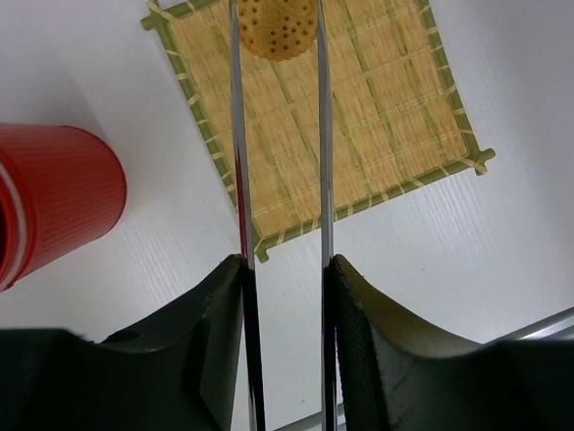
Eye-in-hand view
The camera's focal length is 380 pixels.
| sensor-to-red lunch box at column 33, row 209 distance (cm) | 21 |
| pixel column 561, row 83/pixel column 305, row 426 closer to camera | pixel column 561, row 83 |
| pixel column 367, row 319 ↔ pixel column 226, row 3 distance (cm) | 30 |
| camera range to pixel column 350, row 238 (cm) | 35 |
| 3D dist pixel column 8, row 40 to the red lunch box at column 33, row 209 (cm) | 20 |
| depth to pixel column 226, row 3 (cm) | 30 |
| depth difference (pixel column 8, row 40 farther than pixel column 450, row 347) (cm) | 27 |
